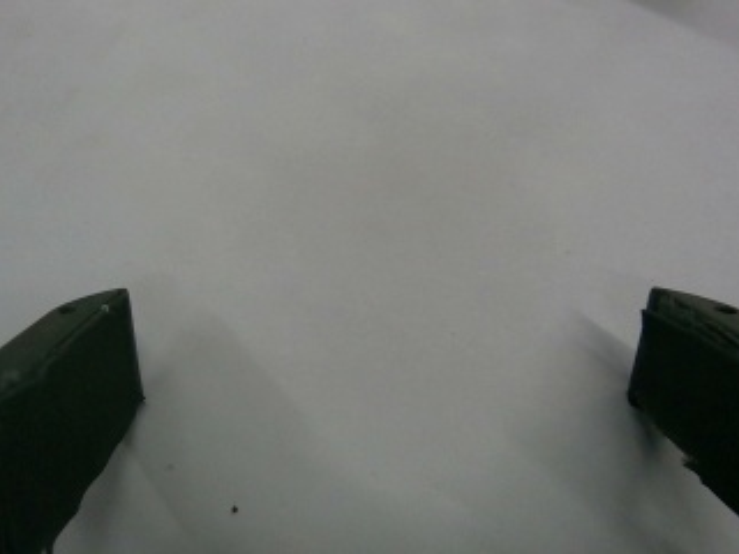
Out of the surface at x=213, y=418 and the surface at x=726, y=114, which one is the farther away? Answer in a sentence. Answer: Of the pair the surface at x=213, y=418 and the surface at x=726, y=114, the one farther out is the surface at x=726, y=114.
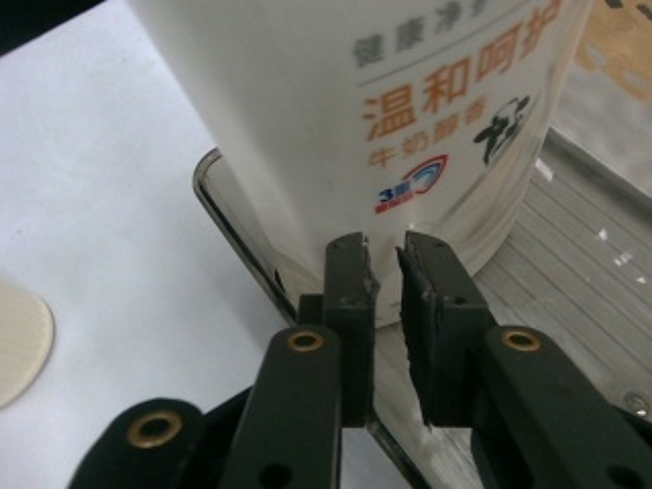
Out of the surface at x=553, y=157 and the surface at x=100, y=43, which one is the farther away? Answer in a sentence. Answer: Of the pair the surface at x=553, y=157 and the surface at x=100, y=43, the one farther out is the surface at x=100, y=43.
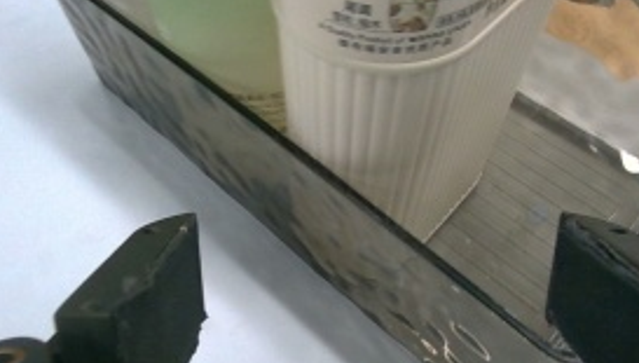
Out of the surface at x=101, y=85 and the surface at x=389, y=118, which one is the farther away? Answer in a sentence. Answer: Of the pair the surface at x=101, y=85 and the surface at x=389, y=118, the one farther out is the surface at x=101, y=85.
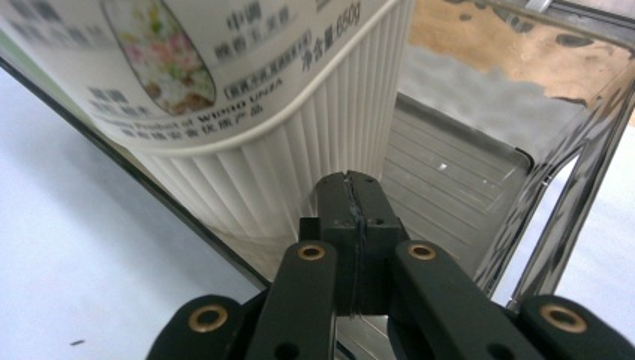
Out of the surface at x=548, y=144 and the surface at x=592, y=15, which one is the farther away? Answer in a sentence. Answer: Of the pair the surface at x=548, y=144 and the surface at x=592, y=15, the one farther out is the surface at x=592, y=15.
